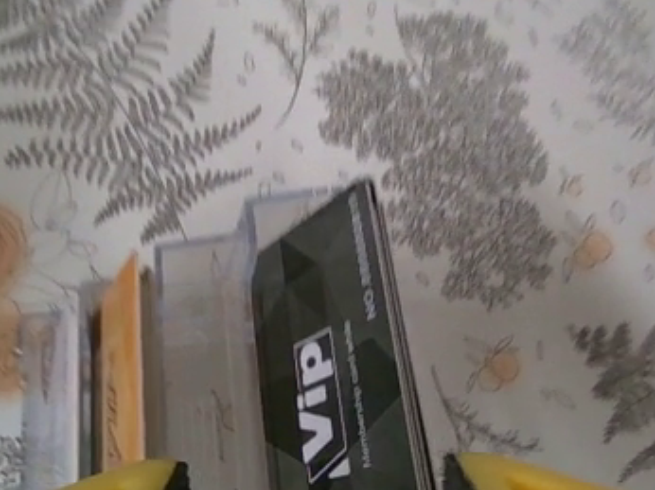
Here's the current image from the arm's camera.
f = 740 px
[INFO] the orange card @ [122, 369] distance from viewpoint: 18.5 centimeters
